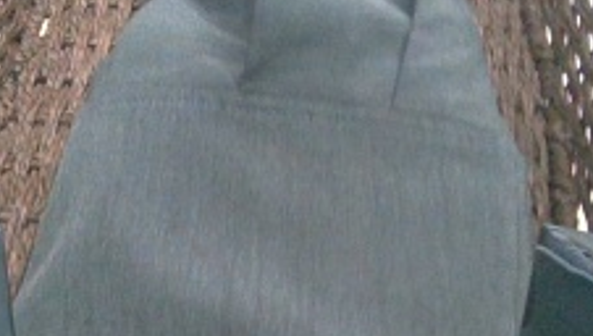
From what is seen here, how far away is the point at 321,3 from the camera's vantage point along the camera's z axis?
0.985 feet

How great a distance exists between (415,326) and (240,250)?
73 millimetres

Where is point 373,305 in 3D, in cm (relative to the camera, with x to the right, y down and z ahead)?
(2.9, 5.3, 22.1)

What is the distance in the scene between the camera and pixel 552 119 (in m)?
0.285

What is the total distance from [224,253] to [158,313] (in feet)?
0.117

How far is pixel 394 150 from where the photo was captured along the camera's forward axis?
264 mm

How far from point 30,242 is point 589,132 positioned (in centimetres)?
25.3

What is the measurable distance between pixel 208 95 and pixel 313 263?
0.313ft

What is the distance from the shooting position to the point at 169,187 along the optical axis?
0.239 m

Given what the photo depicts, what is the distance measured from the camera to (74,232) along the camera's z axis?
0.220 m

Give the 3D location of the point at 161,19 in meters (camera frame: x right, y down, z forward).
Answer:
(-0.069, -0.075, 0.290)

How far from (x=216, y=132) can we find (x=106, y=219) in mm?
64

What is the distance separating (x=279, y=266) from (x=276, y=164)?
49mm

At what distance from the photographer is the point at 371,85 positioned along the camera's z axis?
0.925ft

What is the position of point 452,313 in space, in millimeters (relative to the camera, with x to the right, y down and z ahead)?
(59, 56, 224)

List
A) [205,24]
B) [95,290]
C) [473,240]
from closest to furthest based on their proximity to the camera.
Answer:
[95,290] → [473,240] → [205,24]

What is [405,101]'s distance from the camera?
279 mm

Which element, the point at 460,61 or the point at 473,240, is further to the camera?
the point at 460,61

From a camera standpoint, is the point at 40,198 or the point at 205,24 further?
the point at 205,24

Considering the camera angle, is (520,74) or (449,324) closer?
(449,324)

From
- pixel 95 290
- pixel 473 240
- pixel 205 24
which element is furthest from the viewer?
pixel 205 24

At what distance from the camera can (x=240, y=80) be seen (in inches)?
10.85

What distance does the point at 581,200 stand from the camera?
26.2 centimetres
